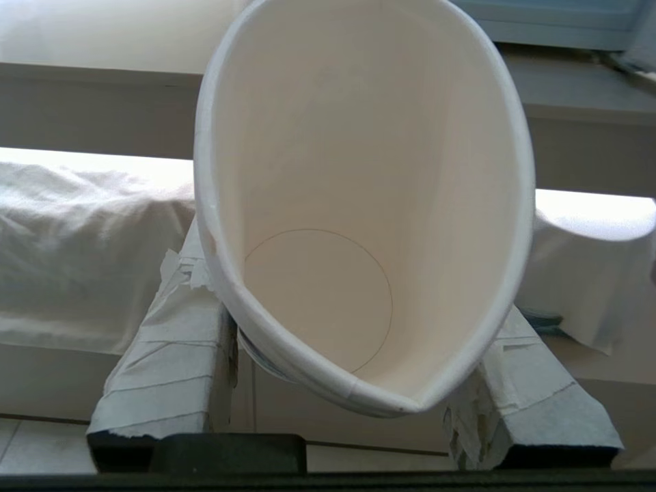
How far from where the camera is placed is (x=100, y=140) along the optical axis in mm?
465

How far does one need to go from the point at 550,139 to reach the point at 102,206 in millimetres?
650

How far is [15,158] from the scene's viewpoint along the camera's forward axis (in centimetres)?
72.7

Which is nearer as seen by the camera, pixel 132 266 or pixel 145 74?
pixel 145 74

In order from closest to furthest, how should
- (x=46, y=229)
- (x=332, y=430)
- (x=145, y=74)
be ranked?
(x=145, y=74), (x=46, y=229), (x=332, y=430)

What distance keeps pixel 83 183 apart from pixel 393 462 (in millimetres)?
908

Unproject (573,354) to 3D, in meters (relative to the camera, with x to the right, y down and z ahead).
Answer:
(0.449, 0.199, 0.854)

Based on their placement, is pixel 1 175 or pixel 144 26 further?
pixel 1 175

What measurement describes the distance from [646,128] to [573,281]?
0.354 metres

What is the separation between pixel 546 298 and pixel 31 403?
1095mm

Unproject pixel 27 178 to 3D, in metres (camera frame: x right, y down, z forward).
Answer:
(-0.528, -0.119, 0.732)

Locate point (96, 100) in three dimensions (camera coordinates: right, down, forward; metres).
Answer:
(-0.236, -0.148, 0.431)

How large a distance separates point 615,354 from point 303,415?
0.611 m

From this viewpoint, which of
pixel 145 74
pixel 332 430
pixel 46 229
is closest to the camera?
pixel 145 74

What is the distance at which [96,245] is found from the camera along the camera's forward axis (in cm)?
71.2

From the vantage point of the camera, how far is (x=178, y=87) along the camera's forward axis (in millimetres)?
423

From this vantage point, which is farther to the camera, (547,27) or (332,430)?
(332,430)

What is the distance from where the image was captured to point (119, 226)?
703 mm

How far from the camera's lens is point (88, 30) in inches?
18.39

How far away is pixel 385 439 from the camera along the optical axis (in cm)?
101.9

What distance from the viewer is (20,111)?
0.438 meters

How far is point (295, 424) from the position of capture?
97.1 centimetres

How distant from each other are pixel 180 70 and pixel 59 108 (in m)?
0.141
